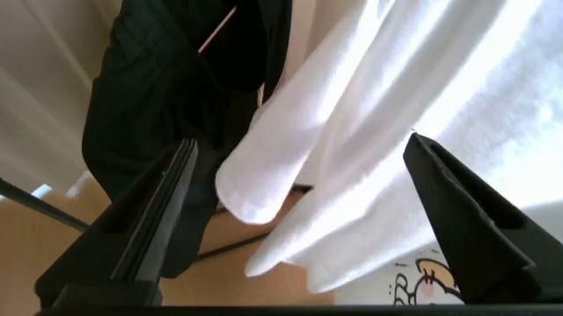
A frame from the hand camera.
- camera range to point (277, 287) (millimeters): 1117
- point (116, 170) z-depth (millimeters): 271
- point (163, 27) range from camera (millimeters): 257
- point (233, 242) depth value (millimeters): 1189
- point (234, 103) behind point (144, 103) (depth) (millimeters): 101
- Distance (point (144, 103), point (234, 103)) (millimeters): 125
- 3D distance between point (163, 27) and point (233, 242) (millimeters): 1048
- Euclidean distance point (277, 287) to point (116, 170) (millimeters): 992
